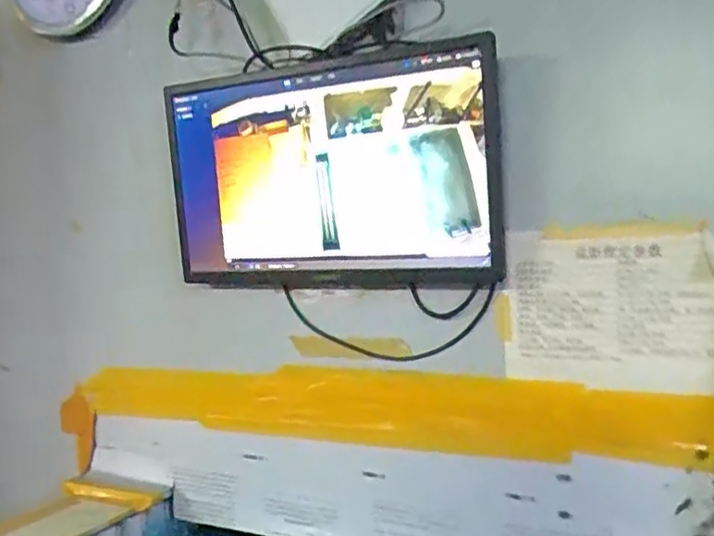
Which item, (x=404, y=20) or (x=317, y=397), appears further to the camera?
(x=317, y=397)

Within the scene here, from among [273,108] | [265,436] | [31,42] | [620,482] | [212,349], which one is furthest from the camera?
[31,42]

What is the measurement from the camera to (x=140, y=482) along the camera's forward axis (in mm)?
1132

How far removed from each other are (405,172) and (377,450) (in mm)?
410

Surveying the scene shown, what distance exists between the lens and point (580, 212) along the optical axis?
944 mm

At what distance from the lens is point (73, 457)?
1.277 meters

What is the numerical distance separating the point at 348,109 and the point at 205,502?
681 mm

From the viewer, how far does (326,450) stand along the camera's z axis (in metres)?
1.009

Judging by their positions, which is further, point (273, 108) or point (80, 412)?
point (80, 412)

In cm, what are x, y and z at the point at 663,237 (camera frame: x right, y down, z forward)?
(37.2, -3.6, 80.0)

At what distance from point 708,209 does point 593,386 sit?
31.4 cm

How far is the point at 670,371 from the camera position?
80.3 centimetres

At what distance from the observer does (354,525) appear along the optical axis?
98.1 centimetres

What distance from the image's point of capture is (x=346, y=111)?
88.3cm

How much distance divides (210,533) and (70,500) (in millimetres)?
238

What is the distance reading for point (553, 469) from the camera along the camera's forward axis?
2.803 ft

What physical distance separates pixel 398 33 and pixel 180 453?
0.765 meters

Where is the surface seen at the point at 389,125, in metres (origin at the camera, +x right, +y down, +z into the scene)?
(0.044, -0.189, 0.875)

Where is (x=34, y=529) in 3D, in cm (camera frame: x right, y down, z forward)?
(-46.4, 37.8, 95.1)

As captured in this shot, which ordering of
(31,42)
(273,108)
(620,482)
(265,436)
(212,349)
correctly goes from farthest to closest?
1. (31,42)
2. (212,349)
3. (265,436)
4. (273,108)
5. (620,482)

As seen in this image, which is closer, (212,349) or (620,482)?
(620,482)

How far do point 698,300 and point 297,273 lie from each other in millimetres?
529

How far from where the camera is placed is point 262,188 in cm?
97.4
